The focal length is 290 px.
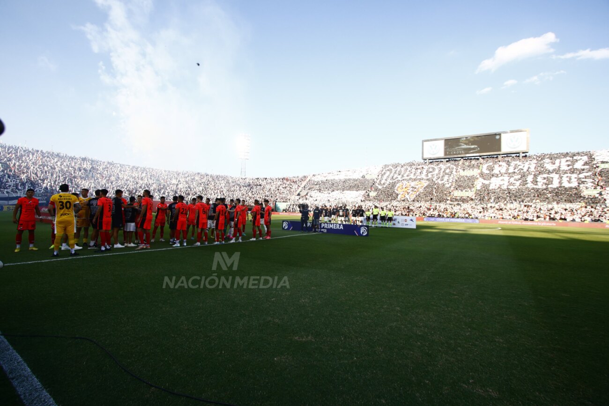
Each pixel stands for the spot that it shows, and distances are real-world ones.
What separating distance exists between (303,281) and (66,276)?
186 inches

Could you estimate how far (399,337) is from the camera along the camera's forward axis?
345cm

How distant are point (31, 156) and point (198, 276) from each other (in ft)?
169

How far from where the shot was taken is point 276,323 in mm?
3783

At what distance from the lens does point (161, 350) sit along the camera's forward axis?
302 cm

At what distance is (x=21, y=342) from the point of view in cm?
311

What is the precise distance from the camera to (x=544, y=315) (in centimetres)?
431

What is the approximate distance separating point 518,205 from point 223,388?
45.0 metres

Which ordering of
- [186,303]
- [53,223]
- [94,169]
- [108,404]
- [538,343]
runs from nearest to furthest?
[108,404] → [538,343] → [186,303] → [53,223] → [94,169]

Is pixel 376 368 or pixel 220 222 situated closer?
pixel 376 368

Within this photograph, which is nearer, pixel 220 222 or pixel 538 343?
pixel 538 343

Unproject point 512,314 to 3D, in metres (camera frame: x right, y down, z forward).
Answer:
(3.12, 1.67, 4.32)

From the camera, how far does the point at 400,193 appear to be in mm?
49062

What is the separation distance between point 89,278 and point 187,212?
5.07 m

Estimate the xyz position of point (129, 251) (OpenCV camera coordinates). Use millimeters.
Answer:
(-5383, 1499, 8867)

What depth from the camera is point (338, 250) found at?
33.5 feet

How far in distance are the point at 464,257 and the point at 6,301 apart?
1084cm

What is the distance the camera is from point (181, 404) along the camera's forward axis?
224 cm

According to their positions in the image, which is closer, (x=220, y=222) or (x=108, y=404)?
(x=108, y=404)

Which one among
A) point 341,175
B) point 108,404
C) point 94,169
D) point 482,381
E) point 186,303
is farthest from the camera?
point 341,175

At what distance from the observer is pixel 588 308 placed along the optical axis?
4656mm

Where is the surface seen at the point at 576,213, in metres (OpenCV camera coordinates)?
(31.43, 1.19, 33.31)

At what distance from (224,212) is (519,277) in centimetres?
938
